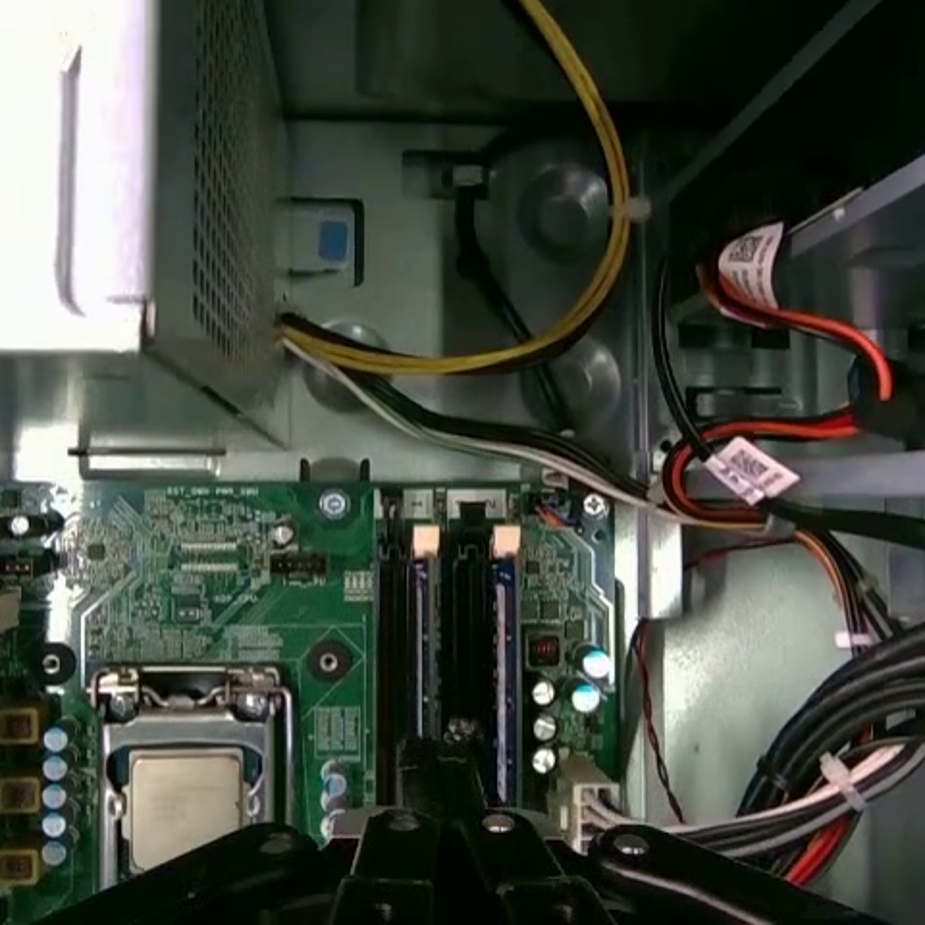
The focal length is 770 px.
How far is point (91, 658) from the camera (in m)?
0.208
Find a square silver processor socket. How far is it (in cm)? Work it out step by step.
Position in the image: (184, 791)
Edge pixels: (127, 811), (243, 808)
Apparent size = √((243 - 127)² + (811 - 808)²) = 116 px
Physical size ≈ 3.0 cm
Depth = focal length · physical size / apparent size = 770 · 3.0 / 116 = 19.9 cm
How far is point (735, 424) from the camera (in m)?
0.177
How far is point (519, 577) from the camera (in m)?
0.201
